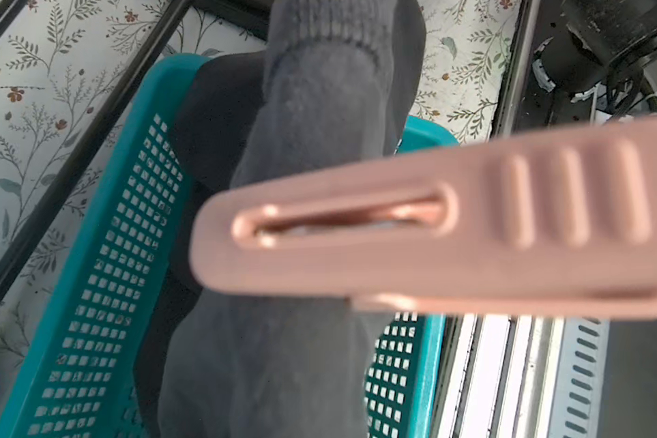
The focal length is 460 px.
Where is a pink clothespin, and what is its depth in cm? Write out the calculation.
Location: (587, 220)
Opposite edges: (575, 127), (596, 317)
Span in the image = sqrt((596 - 575)^2 + (317 - 127)^2) = 191 px
Actual span ≈ 2.2 cm
Depth = focal length * actual span / span in the image = 460 * 2.2 / 191 = 5.3 cm
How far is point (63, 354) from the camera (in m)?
0.31
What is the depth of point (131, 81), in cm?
45.0
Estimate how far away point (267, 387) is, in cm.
6.8
